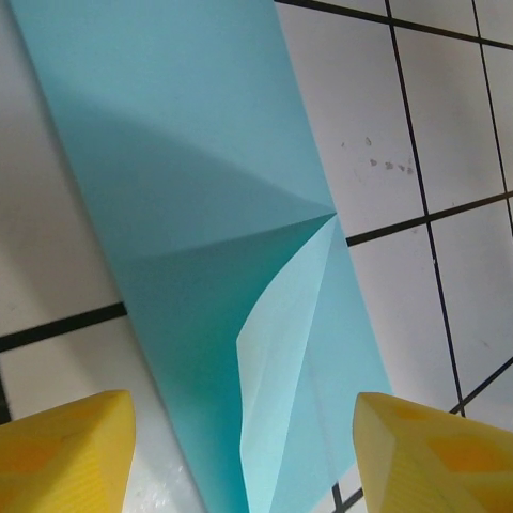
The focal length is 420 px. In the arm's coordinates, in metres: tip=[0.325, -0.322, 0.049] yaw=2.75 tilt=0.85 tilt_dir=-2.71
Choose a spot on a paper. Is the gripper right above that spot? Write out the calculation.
Paper: pixel (172, 96)
Spot straight below the gripper: (162, 388)
Offset right in the image ≈ 0.000 m
Offset up in the image ≈ 0.090 m
Image right, in the arm's axes = (cos(yaw), sin(yaw)) = (cos(2.75), sin(2.75)) = (-0.924, 0.382)
Image up, in the arm's axes = (-sin(yaw), cos(yaw)) = (-0.382, -0.924)
Move = offset right × image right + offset up × image up = 0.000 × (-0.924, 0.382) + 0.090 × (-0.382, -0.924) = (-0.034, -0.083) m
Goal = tip + move = (0.325, -0.322) + (-0.034, -0.083) = (0.291, -0.405) m
Length of the move = √((-0.034)² + (-0.083)²) = 0.090 m
Lined up (within 0.02 m)? 0.090 ≥ 0.02, so no
